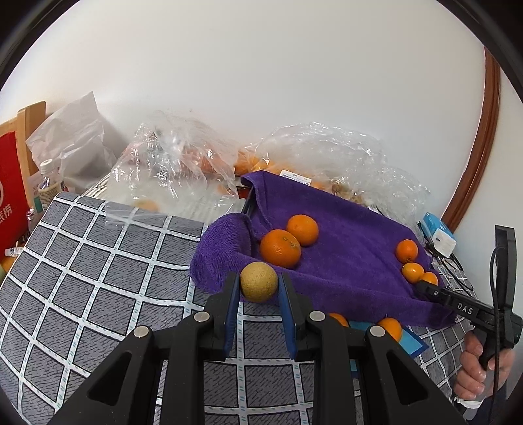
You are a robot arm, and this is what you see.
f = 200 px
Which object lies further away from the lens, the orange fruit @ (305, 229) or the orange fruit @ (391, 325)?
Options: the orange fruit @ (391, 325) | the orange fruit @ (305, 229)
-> the orange fruit @ (305, 229)
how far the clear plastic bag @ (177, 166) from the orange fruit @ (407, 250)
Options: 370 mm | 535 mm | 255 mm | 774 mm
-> 370 mm
